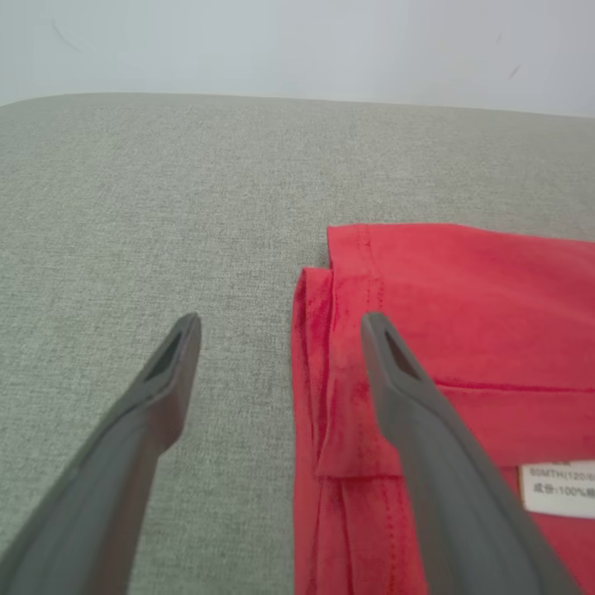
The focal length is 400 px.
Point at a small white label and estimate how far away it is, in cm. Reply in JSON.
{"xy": [564, 486], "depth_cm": 12.3}
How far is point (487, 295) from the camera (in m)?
0.157
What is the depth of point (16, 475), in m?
0.129
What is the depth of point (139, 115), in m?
0.325
